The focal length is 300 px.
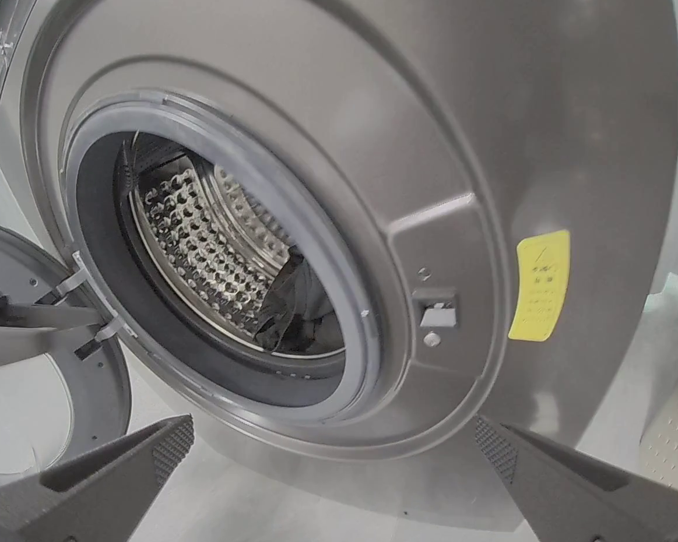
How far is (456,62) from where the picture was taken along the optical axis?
79 millimetres

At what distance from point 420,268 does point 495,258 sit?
0.112 feet

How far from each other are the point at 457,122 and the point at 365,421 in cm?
23.1

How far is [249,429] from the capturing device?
14.33 inches

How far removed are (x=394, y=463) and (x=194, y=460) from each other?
580 mm

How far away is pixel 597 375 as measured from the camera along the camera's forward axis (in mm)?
124

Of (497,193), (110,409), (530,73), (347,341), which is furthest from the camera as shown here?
(110,409)

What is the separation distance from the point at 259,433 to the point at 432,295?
12.97 inches

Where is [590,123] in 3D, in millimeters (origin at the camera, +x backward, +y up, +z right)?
(-73, 46, 79)

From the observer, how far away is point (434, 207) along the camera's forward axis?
11.6 centimetres

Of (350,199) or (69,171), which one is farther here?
(69,171)

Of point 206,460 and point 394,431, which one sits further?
point 206,460

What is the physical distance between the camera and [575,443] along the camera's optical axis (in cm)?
16.2

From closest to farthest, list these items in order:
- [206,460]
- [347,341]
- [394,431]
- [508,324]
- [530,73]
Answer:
[530,73] < [508,324] < [347,341] < [394,431] < [206,460]

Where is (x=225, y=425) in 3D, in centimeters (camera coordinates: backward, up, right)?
(-40.0, -22.8, -16.5)

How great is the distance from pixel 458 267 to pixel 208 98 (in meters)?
0.137

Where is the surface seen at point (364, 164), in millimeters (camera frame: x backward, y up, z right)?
(-117, 43, 10)

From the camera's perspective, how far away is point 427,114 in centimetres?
9.4

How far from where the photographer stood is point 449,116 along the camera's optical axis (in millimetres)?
91

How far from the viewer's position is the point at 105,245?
0.270m

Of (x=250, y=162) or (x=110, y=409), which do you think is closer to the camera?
(x=250, y=162)

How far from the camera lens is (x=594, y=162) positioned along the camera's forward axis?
0.258 ft

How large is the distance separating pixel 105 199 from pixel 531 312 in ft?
1.153
